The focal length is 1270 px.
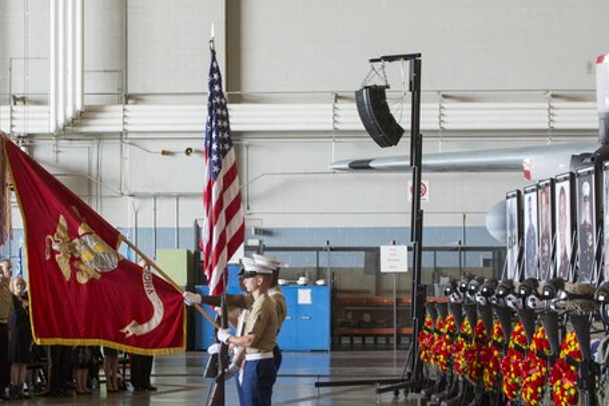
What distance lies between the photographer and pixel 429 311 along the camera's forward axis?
42.7ft

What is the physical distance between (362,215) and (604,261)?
13.6 m

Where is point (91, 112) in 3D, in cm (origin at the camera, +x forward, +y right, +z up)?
(2472, -417, 177)

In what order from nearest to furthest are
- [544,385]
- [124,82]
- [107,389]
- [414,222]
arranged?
[544,385]
[414,222]
[107,389]
[124,82]

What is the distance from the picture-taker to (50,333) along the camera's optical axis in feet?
34.8

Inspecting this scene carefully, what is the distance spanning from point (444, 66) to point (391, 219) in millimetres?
3306

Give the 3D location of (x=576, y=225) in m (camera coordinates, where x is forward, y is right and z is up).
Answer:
(13.61, 2.87, -0.23)

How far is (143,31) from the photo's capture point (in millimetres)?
25475

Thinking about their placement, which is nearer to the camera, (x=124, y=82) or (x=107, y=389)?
(x=107, y=389)

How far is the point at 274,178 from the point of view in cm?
2594

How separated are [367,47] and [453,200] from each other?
3.59 m

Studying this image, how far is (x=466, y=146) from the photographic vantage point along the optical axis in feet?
85.5

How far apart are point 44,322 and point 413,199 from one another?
5433 millimetres

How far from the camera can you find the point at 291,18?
25930 mm

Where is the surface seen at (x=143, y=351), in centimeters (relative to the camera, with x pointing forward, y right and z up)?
(1123, -143, -132)

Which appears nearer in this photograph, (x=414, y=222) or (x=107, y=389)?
(x=414, y=222)

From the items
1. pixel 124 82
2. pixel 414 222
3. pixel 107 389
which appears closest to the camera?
pixel 414 222

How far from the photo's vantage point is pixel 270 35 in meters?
25.9

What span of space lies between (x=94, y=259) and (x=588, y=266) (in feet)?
16.9

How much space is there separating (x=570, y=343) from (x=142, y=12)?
1888cm

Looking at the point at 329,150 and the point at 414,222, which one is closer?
the point at 414,222

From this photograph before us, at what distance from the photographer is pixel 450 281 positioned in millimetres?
13890

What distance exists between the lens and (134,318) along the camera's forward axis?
1118cm
